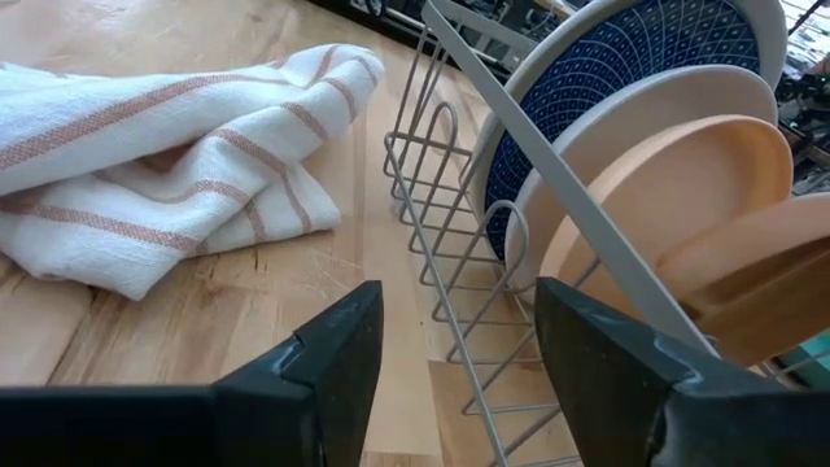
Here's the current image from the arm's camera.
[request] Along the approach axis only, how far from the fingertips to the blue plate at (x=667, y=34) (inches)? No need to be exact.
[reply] 7 in
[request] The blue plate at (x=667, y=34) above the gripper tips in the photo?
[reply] Yes
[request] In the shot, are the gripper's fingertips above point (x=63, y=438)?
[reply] Yes
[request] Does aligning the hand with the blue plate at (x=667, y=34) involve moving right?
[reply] Yes
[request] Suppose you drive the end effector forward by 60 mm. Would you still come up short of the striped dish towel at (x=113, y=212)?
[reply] Yes
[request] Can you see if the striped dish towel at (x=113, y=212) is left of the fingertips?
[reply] Yes
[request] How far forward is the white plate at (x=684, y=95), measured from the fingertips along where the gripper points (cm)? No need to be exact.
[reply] 13 cm
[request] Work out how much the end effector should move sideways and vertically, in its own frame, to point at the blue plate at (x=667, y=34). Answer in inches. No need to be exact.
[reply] Right 5 in, then up 3 in
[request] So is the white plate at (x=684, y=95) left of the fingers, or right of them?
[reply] Right
